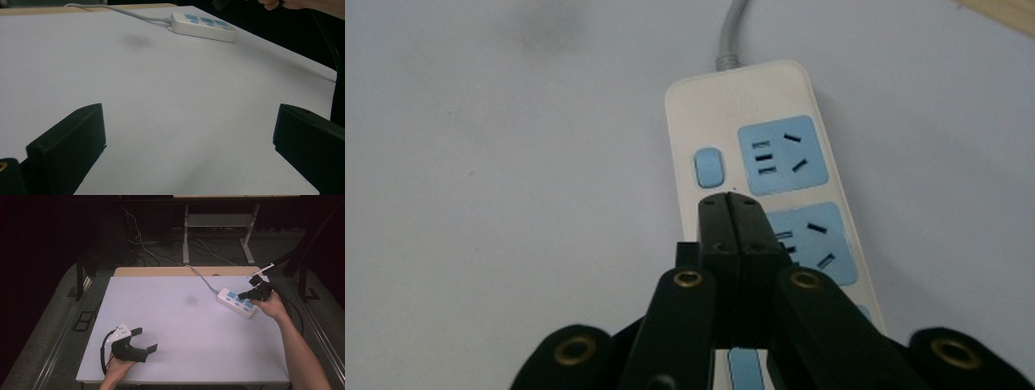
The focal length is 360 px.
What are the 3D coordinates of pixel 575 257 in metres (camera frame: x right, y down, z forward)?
(-0.059, 0.032, 0.182)

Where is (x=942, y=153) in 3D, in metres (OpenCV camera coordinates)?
(0.128, -0.021, 0.177)

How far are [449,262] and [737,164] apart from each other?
16.2 centimetres

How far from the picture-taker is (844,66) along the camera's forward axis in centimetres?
19.8

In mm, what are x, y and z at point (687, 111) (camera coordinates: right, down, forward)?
(-1, -40, 169)

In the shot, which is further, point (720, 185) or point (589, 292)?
point (589, 292)

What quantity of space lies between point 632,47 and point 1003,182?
0.692ft

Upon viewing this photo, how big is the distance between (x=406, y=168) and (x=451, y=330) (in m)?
0.10

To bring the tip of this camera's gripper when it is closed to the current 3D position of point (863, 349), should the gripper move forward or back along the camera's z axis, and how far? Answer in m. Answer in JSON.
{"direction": "back", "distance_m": 0.061}

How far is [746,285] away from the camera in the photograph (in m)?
0.07

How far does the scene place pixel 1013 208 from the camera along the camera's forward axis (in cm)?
16.6

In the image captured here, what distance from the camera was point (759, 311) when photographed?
0.244 ft

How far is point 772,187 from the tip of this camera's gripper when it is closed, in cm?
4.8

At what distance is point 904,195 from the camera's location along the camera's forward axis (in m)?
0.17

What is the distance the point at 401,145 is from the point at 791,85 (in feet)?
0.77

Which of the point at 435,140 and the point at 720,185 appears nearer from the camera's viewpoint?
the point at 720,185

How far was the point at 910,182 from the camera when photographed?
17.5 centimetres

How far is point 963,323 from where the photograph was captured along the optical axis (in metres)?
0.15

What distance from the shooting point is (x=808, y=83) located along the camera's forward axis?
167 mm

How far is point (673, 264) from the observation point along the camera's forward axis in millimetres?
175

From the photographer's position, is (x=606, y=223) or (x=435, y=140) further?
(x=435, y=140)

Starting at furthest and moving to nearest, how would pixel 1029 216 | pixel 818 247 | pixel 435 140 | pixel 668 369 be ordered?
pixel 435 140
pixel 1029 216
pixel 818 247
pixel 668 369

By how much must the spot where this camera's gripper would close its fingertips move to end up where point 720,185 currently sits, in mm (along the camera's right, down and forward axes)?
(5, -10, 43)

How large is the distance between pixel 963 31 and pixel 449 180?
30.2 centimetres

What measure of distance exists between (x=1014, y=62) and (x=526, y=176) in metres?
0.27

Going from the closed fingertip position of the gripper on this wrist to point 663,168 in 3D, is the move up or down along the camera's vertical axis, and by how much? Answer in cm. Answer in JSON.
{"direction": "up", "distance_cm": 2.1}

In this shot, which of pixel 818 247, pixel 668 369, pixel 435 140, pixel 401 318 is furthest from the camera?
pixel 435 140
